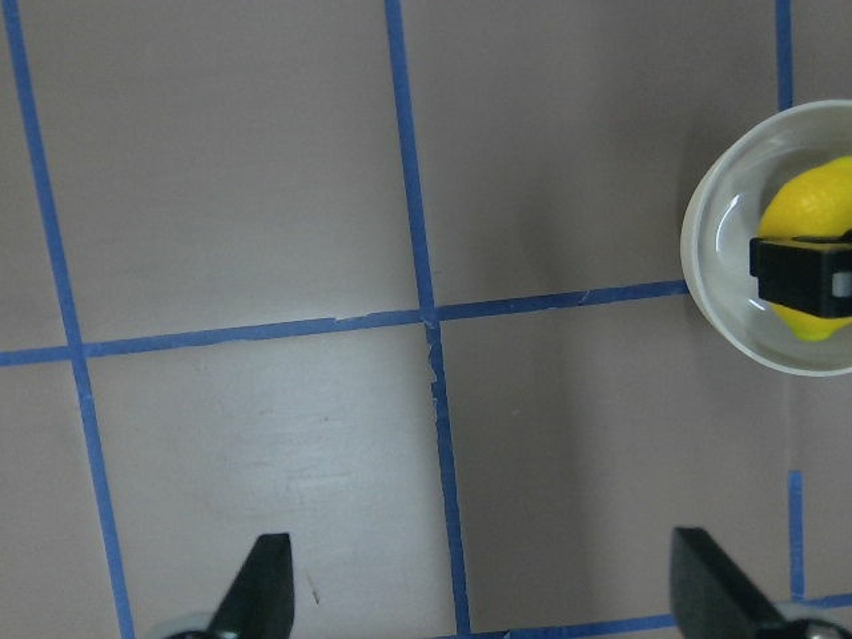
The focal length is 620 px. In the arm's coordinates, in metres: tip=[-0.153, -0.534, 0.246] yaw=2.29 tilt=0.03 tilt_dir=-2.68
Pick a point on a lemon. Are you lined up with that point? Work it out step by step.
Lemon: pixel (812, 205)
Where the gripper would land: (448, 374)
Error right in the picture: about 0.196 m
Error up in the picture: about 0.101 m
Picture right, in the arm's axes = (cos(yaw), sin(yaw)) = (cos(2.29), sin(2.29)) = (-0.659, 0.752)
Picture up, in the arm's axes = (-sin(yaw), cos(yaw)) = (-0.752, -0.659)
Move = error right * picture right + error up * picture up = 0.196 * (-0.659, 0.752) + 0.101 * (-0.752, -0.659) = (-0.205, 0.081) m
Target = tip + move = (-0.153, -0.534) + (-0.205, 0.081) = (-0.358, -0.453) m
Length of the move = sqrt((-0.205)^2 + 0.081^2) = 0.220 m
Lined up (within 0.02 m)? 0.220 >= 0.02, so no
